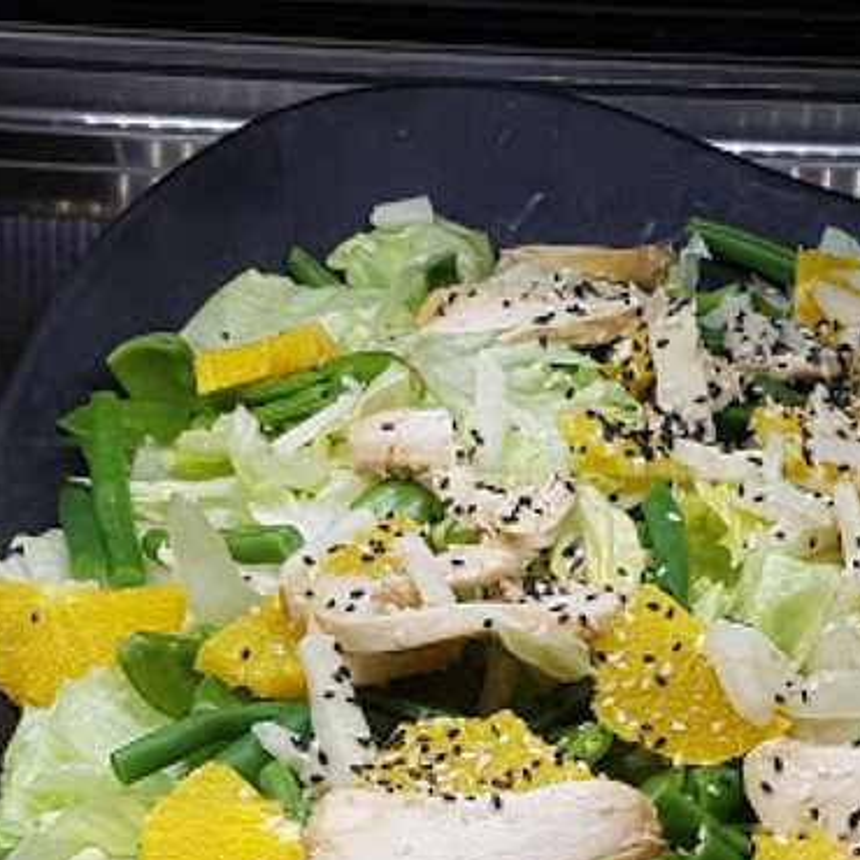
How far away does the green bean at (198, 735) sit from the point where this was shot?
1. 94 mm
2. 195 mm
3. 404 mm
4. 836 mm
4
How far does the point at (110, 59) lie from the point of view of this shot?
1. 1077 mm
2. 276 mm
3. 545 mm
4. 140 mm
1
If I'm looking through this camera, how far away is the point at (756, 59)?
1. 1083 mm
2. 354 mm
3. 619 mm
1
